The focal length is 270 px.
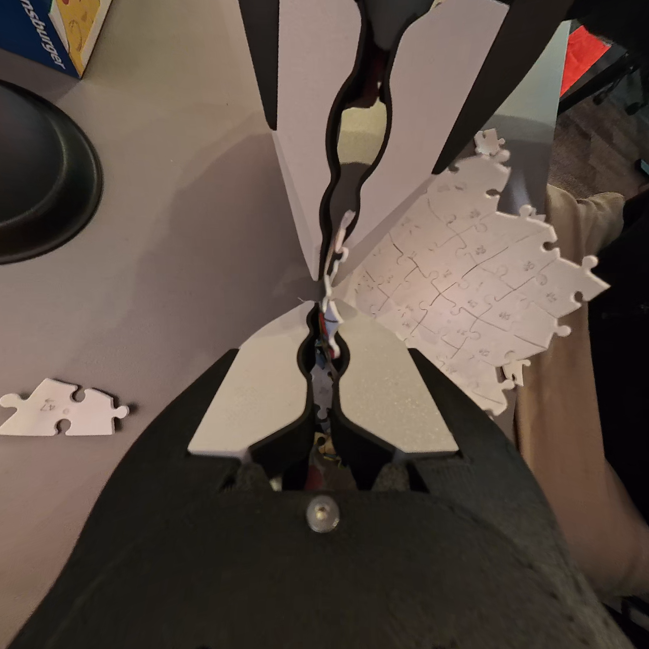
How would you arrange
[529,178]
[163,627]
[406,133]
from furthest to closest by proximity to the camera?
[529,178]
[406,133]
[163,627]

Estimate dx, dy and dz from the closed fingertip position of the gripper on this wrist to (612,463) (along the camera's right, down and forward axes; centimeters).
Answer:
(26.5, 13.8, 10.8)

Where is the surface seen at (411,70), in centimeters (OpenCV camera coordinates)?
(2.6, -7.6, 8.1)

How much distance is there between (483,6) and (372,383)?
4.15 inches

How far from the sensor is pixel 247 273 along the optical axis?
0.524ft

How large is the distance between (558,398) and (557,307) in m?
0.16

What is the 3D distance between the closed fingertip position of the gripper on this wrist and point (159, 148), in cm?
12.8

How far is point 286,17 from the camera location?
8.0cm

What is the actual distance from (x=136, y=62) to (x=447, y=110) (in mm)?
180

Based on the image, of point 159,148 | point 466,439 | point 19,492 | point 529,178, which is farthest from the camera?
point 529,178

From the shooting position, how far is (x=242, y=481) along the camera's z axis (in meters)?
0.06

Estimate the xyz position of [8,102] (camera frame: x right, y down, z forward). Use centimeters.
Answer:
(-14.0, -9.9, 12.1)

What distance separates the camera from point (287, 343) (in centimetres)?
9.6

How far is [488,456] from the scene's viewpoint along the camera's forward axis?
62 millimetres

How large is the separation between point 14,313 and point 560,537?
20.0 centimetres

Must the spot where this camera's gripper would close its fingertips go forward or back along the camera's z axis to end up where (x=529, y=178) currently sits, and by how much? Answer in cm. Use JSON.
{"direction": "forward", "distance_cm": 11.8}

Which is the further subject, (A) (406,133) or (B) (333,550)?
(A) (406,133)

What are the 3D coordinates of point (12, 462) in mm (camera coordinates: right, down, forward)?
(-132, 58, 115)

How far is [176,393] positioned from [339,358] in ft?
0.30

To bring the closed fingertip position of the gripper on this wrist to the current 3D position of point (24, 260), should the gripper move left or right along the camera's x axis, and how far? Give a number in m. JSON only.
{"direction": "left", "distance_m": 0.139}

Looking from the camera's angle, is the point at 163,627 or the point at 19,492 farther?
the point at 19,492

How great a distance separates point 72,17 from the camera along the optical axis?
128 mm

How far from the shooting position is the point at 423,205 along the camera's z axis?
0.487ft

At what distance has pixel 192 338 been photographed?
0.476 ft

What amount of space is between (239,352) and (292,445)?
0.123 feet

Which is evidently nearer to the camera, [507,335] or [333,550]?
[333,550]

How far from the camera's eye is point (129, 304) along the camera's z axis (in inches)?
5.41
